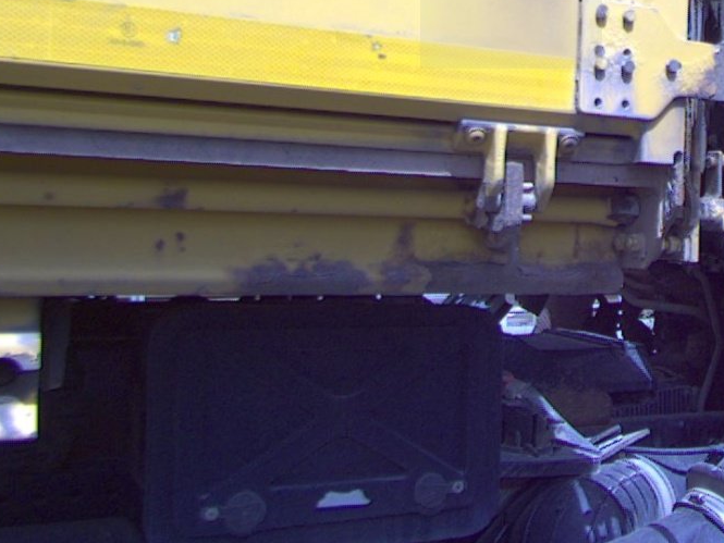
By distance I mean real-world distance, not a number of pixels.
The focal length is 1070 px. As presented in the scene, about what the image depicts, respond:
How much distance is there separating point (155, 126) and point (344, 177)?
25 centimetres

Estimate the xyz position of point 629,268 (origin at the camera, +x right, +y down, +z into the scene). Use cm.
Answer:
(68, 0, 269)

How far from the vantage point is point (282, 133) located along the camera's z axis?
1.09 meters

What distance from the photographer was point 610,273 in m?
2.78

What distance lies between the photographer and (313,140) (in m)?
1.18

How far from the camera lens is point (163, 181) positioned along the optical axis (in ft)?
3.56

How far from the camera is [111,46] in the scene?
4.51 feet

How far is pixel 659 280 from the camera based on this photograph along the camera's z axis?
103 inches

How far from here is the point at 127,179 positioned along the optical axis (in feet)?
4.14

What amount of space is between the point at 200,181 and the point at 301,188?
0.10m

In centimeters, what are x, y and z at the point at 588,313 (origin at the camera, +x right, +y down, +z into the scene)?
(69, 13, 324)

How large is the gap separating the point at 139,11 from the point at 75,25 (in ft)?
0.24

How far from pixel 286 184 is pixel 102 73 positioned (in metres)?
0.25

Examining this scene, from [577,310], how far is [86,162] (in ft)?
7.35

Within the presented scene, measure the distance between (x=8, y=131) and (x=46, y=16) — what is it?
21 centimetres

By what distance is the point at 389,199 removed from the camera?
1.43 meters

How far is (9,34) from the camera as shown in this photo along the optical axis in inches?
52.2

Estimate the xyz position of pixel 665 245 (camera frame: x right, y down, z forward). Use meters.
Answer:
(0.75, -0.06, 2.59)
